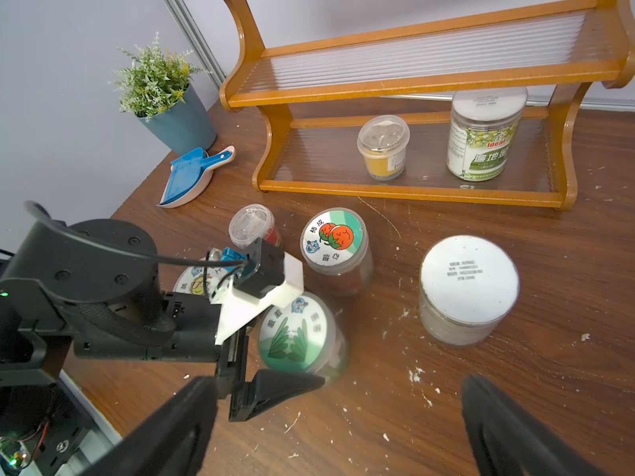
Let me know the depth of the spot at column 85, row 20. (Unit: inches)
Approximately 22.6 in
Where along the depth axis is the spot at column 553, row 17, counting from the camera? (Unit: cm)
Approximately 30.6 cm
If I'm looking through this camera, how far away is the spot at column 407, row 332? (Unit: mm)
Approximately 333 mm
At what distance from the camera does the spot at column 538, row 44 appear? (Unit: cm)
Approximately 29.3 cm
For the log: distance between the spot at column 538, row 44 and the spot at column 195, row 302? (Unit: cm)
Approximately 44.4 cm
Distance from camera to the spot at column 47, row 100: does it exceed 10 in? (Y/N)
Y
